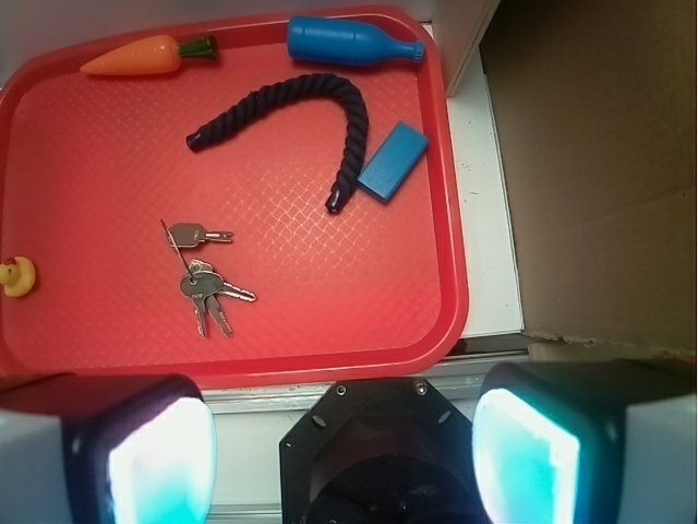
From the camera, how far is the point at (44, 368)?
Options: 298 mm | 452 mm
Answer: 298 mm
In this image, which is closer: the point at (551, 334) or the point at (185, 71)?
Options: the point at (551, 334) | the point at (185, 71)
Answer: the point at (551, 334)
Estimate the distance between the camera and the point at (225, 75).
Options: 320 mm | 544 mm
Answer: 320 mm
